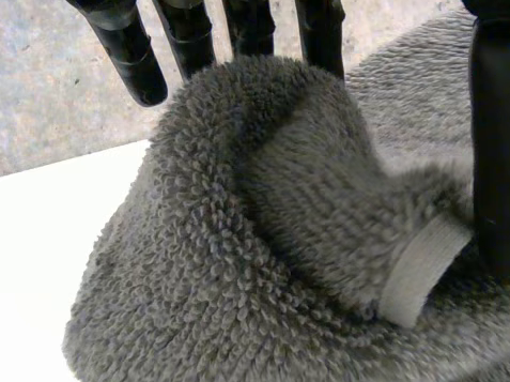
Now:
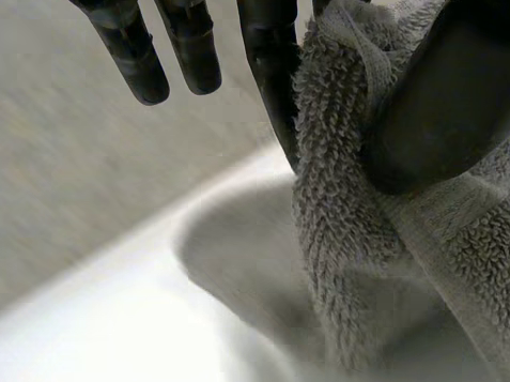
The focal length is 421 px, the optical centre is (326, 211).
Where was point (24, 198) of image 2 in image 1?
out of view
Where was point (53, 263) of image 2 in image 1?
out of view
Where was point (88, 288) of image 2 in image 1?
[9, 198]
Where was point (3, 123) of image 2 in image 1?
out of view
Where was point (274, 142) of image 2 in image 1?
hidden
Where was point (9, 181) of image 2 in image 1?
out of view
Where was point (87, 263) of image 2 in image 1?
[20, 175]
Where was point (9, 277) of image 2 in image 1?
out of view
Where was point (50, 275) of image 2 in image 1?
out of view
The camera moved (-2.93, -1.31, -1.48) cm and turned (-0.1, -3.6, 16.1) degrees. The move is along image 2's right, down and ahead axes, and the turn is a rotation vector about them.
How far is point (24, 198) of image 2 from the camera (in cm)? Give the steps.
Match in image 1: out of view, so can't triangulate
Depth ≈ 57.0 cm
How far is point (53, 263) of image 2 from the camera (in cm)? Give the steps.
Match in image 1: out of view, so can't triangulate
Depth ≈ 60.2 cm
